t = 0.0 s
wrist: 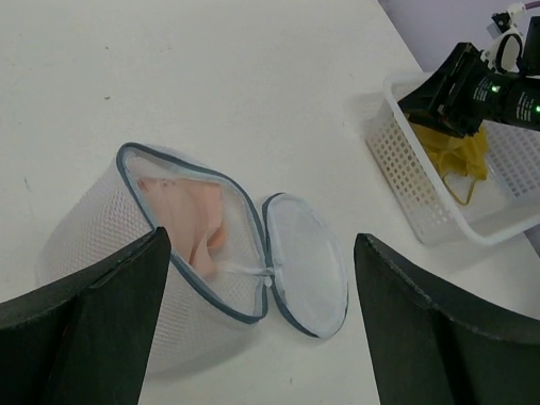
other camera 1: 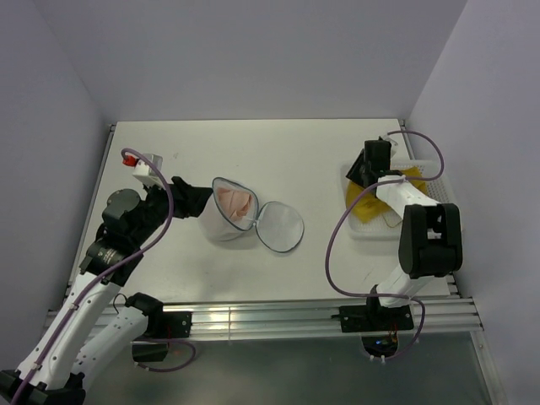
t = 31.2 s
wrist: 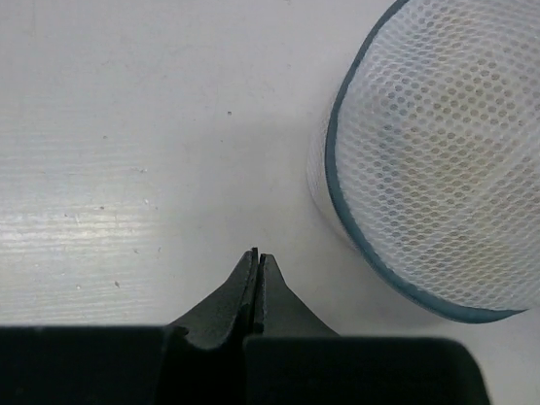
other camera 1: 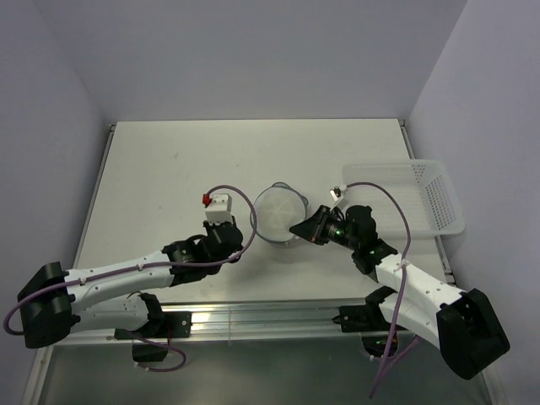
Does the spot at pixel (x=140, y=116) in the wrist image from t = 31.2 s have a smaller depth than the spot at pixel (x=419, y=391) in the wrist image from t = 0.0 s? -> Nope
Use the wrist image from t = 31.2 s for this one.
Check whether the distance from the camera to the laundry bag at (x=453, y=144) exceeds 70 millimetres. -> Yep
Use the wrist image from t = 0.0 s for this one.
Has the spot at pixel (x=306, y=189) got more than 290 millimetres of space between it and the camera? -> Yep
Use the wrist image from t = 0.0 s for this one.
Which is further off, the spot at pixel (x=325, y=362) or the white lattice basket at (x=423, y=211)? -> The white lattice basket at (x=423, y=211)
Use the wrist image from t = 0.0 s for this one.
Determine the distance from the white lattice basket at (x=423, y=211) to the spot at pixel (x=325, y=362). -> 249 millimetres
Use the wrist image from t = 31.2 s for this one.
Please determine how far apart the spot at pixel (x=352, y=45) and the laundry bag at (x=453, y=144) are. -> 200 millimetres
